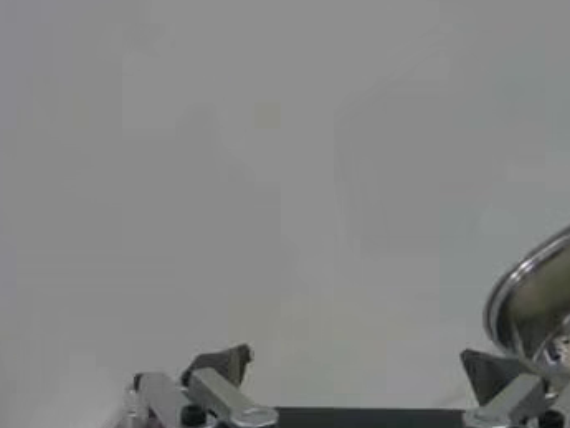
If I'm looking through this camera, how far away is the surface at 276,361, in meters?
I'd estimate 0.765 meters.
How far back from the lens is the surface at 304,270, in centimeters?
Depth: 74.1 centimeters.
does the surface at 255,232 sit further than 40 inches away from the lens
No
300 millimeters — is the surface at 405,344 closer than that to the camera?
No
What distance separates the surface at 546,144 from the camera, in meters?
About 0.671 meters.
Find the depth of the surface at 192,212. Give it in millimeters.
Close to 748 millimeters.
